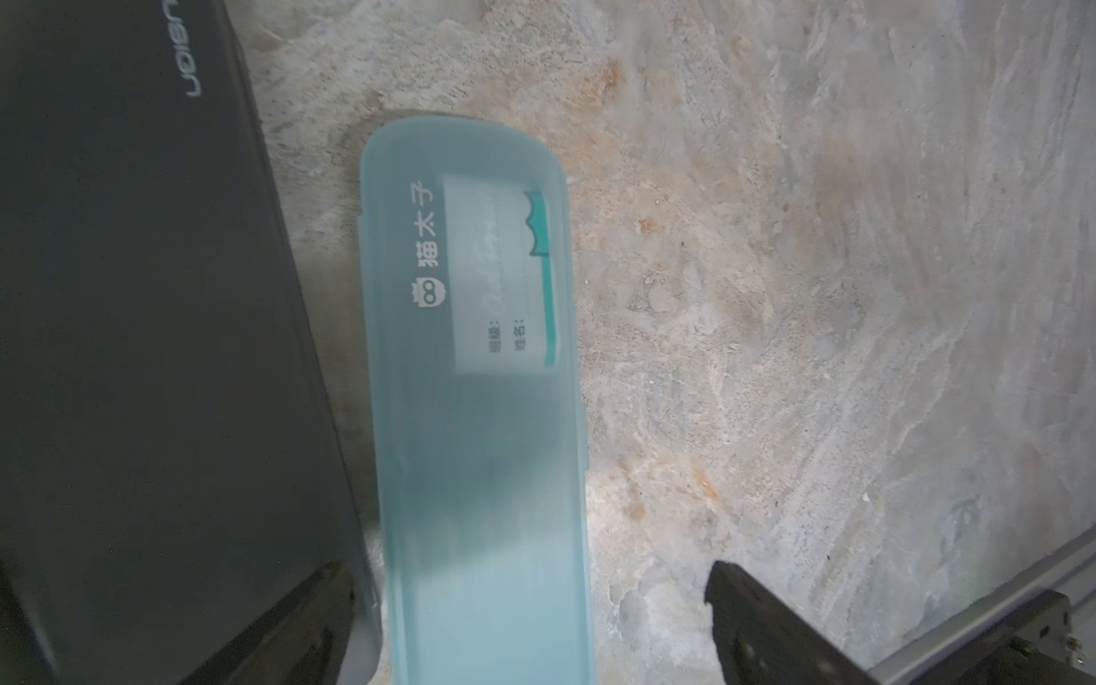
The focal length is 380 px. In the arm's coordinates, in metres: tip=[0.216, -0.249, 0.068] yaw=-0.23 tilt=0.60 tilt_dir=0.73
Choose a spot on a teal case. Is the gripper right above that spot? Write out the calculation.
Teal case: at (474, 444)
Going straight down, the gripper lands at: (489, 512)
Offset right in the picture ≈ -0.005 m
Offset up in the picture ≈ 0.022 m
Picture right, in the arm's axes = (cos(yaw), sin(yaw)) = (cos(-0.23), sin(-0.23)) = (0.974, -0.228)
Picture up, in the arm's axes = (-sin(yaw), cos(yaw)) = (0.228, 0.974)
Move = offset right × picture right + offset up × picture up = -0.005 × (0.974, -0.228) + 0.022 × (0.228, 0.974) = (0.000, 0.023) m
Target = tip + move = (0.216, -0.249) + (0.000, 0.023) = (0.216, -0.226) m
Length of the move = √(0.000² + 0.023²) = 0.023 m
Lined up (within 0.02 m)? 0.023 ≥ 0.02, so no
